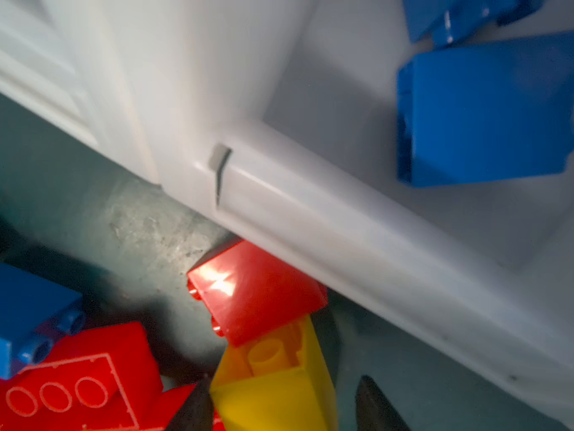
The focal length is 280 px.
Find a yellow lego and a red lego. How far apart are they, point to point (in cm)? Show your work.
Yellow lego: at (279, 415), depth ~ 8.8 cm
Red lego: at (252, 289), depth ~ 9.6 cm
Gap in the image plane ~ 3.7 cm
Depth gap = 9.6 - 8.8 = 0.8 cm
Straight-line distance = sqrt(gap in the image plane**2 + depth gap**2) = sqrt(3.7**2 + 0.8**2) = 3.8 cm
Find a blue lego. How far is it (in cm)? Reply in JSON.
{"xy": [485, 110], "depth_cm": 7.2}
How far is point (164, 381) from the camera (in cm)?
13.1
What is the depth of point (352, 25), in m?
0.08
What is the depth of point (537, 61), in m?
0.07
